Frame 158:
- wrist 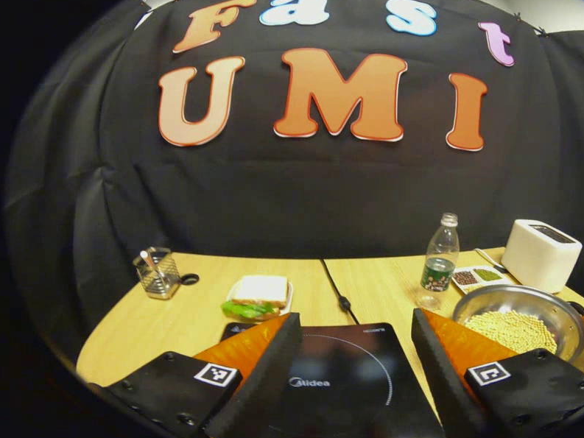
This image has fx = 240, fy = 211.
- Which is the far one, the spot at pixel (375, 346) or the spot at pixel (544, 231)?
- the spot at pixel (544, 231)
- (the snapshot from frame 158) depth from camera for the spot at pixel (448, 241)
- 12.7 in
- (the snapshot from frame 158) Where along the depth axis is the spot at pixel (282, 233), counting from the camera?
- 27.7 in
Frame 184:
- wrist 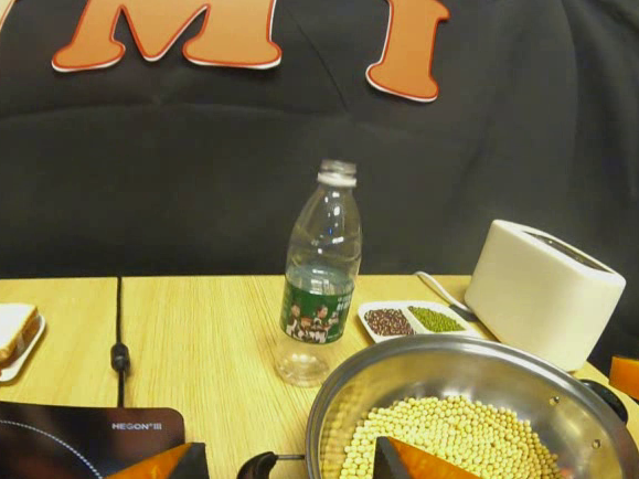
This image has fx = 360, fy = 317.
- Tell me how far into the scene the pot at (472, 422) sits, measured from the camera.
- 9.5 in
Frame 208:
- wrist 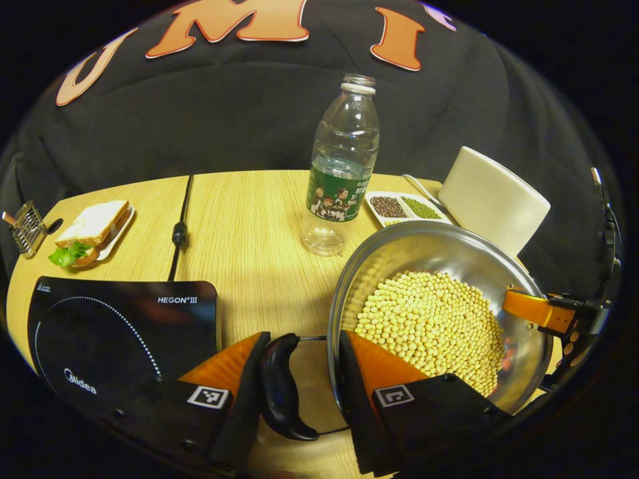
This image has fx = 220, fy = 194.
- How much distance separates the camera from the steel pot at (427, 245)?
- 7.4 in
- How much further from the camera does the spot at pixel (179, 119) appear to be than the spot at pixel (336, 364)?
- 8.3 in
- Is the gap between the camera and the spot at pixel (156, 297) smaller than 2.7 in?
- no
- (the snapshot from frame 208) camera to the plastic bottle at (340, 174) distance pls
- 6.4 in
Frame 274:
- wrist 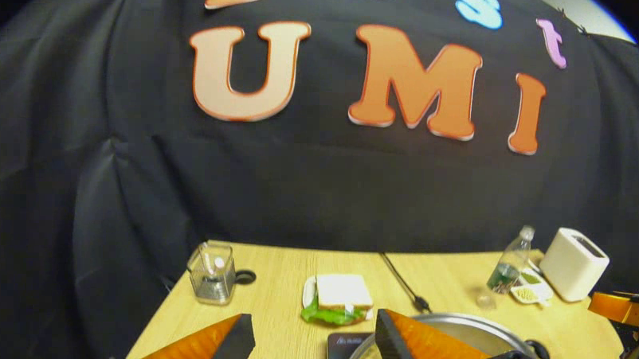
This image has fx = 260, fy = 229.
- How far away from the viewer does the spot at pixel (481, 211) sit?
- 29.9 in
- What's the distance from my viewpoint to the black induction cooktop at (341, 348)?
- 14.8 in
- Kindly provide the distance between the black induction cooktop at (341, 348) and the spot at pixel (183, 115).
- 30.5 in
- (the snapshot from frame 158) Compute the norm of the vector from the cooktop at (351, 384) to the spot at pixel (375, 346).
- 3.2 in
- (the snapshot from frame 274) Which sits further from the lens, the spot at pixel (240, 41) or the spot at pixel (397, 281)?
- the spot at pixel (397, 281)
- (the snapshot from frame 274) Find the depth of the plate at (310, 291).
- 23.5 in
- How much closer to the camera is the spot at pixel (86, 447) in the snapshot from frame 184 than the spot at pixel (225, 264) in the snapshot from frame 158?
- 18.9 in
